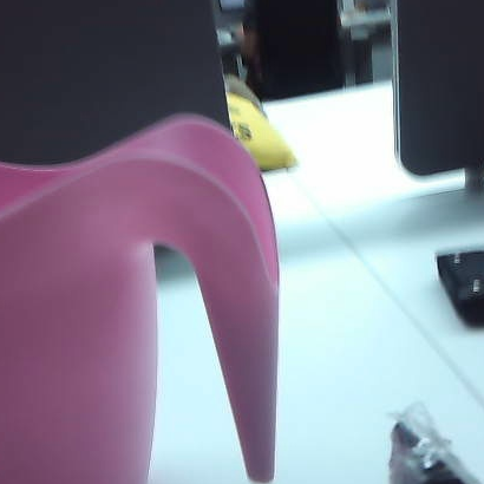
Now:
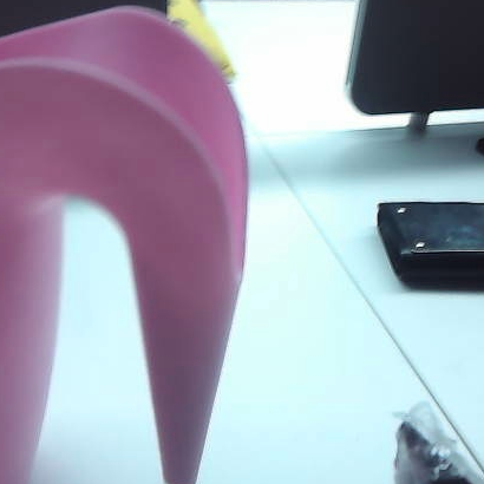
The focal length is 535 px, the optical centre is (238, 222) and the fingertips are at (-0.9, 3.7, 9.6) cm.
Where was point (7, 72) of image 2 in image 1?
[112, 166]
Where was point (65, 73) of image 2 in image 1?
[147, 162]
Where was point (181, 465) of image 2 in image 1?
[258, 457]
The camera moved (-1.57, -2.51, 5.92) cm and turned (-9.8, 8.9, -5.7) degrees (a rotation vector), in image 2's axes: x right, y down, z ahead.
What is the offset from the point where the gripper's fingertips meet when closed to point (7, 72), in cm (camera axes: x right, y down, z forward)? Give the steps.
In image 1: (112, 166)
Lens distortion: small
Without the rotation = (112, 166) rotated by (9.8, -8.9, 5.7) degrees = (25, 47)
Parallax in y = 47 - 72 = -25 px
Pixels from centre = 47 - 222 = -175 px
Depth = (focal length · move down - pixels from centre · move ahead) / parallax = (535 · (-2.51) - (-175) · 5.92) / (-25) = (-1342.85 - (-1036)) / (-25) = -306.85 / (-25) = 12.3 cm
Right of the camera = (x - centre x) · depth / focal length = (7 - 238) · 12.3 / 535 = -5.3 cm
Down from the camera = (y - centre y) · depth / focal length = (72 - 222) · 12.3 / 535 = -3.4 cm
Offset = (right, down, depth) - fingertips = (-5.3, -3.4, 12.3) - (-0.9, 3.7, 9.6) = (-4.4, -7.1, 2.7) cm
Between the fingers? no
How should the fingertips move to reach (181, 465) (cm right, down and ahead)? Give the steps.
In image 1: (258, 457)
Lens distortion: small
Without the rotation = (258, 457) rotated by (9.8, -8.9, 5.7) degrees = (158, 353)
Parallax in y = 353 - 465 = -112 px
Pixels from centre = 353 - 222 = 131 px
Depth = (focal length · move down - pixels from centre · move ahead) / parallax = (535 · (-2.51) - 131 · 5.92) / (-112) = (-1342.85 - 775.52) / (-112) = -2118.37 / (-112) = 18.9 cm
Right of the camera = (x - centre x) · depth / focal length = (181 - 238) · 18.9 / 535 = -2.0 cm
Down from the camera = (y - centre y) · depth / focal length = (465 - 222) · 18.9 / 535 = 8.6 cm
Offset = (right, down, depth) - fingertips = (-2.0, 8.6, 18.9) - (-0.9, 3.7, 9.6) = (-1.1, 4.9, 9.3) cm
Between the fingers? no
